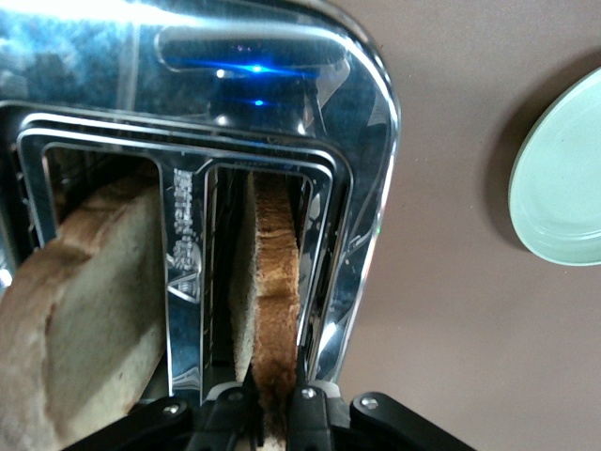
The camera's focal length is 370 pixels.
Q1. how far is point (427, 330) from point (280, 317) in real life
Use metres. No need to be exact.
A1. 0.35 m.

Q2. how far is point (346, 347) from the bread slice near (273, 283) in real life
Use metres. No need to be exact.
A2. 0.07 m.

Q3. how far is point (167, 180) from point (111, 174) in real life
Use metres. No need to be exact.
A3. 0.04 m.

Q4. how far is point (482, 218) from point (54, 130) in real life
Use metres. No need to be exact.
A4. 0.35 m.

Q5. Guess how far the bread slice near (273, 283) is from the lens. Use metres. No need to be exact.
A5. 0.13 m.

